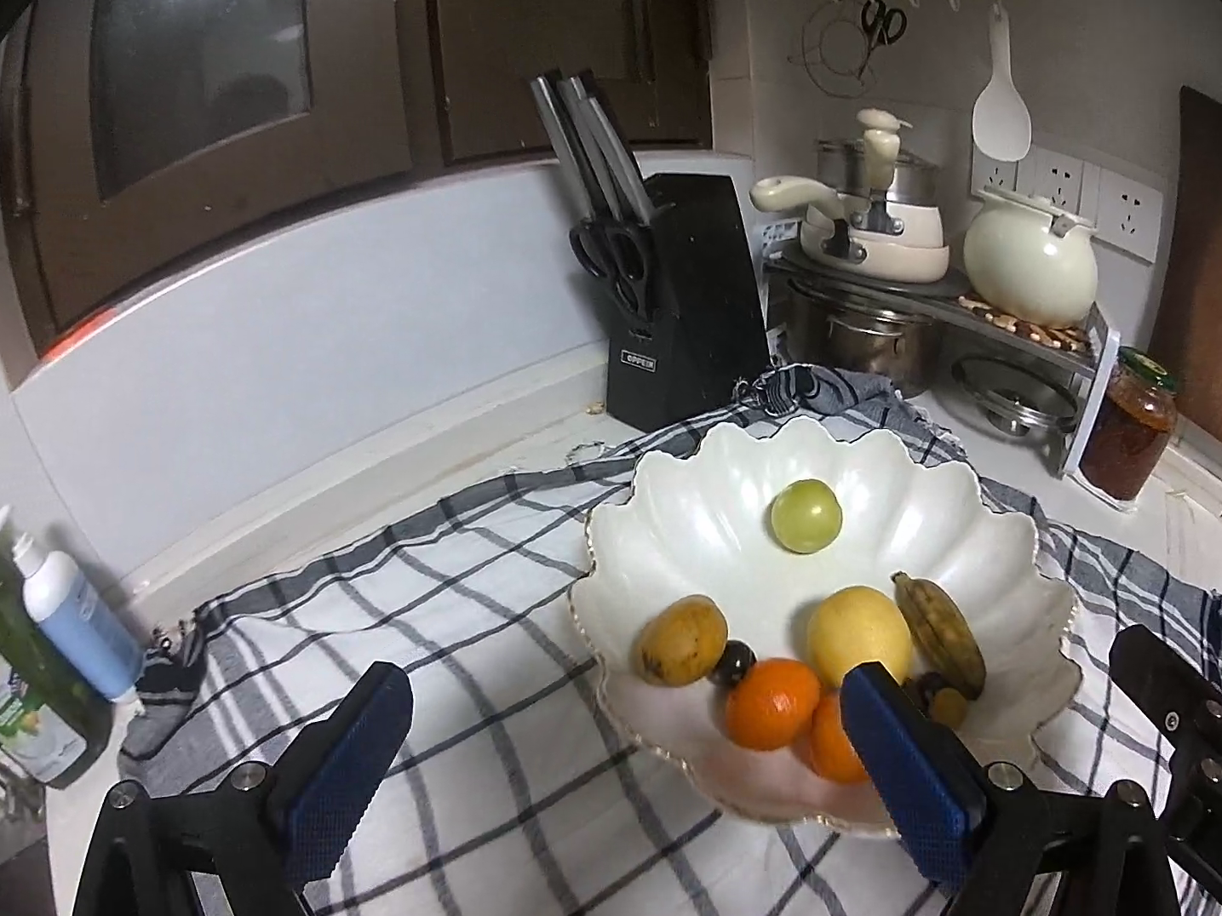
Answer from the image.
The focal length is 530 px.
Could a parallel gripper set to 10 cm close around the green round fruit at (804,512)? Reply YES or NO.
YES
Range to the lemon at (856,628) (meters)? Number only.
0.236
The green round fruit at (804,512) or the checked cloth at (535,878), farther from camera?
green round fruit
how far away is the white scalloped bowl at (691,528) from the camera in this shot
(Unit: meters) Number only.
0.345
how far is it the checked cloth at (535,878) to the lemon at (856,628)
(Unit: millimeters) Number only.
197
